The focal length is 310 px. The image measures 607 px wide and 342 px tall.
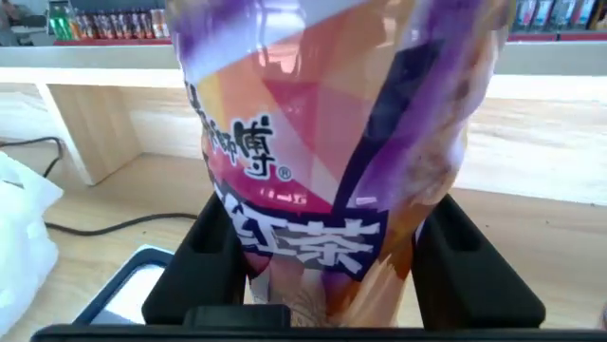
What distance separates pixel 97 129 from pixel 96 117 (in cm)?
1.8

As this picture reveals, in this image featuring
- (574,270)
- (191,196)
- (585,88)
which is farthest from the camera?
(191,196)

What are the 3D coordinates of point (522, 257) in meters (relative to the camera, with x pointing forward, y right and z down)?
(0.291, 0.211, 0.082)

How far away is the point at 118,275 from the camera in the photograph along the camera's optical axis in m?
0.293

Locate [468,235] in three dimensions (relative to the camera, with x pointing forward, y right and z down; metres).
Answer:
(0.086, 0.047, 0.018)

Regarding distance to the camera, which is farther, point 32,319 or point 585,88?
point 32,319

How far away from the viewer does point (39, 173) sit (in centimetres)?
49.9

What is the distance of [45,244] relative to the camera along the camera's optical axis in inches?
10.81

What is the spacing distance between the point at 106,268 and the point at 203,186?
14.8 centimetres

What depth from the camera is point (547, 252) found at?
0.962 ft

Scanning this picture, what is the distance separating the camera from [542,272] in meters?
0.277

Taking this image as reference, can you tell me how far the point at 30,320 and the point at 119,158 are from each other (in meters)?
0.256

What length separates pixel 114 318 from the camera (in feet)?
0.872

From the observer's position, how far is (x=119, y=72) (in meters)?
0.325

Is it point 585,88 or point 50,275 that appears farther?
point 50,275

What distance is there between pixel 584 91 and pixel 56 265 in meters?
0.496

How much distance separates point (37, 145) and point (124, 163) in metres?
0.237

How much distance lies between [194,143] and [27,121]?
357 millimetres

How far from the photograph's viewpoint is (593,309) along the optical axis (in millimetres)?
246

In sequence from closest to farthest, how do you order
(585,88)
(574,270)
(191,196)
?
(585,88) < (574,270) < (191,196)

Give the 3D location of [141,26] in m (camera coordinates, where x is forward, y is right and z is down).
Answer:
(2.082, -1.072, -0.983)

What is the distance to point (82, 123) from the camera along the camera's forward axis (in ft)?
1.357

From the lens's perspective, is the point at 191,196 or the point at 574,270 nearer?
the point at 574,270
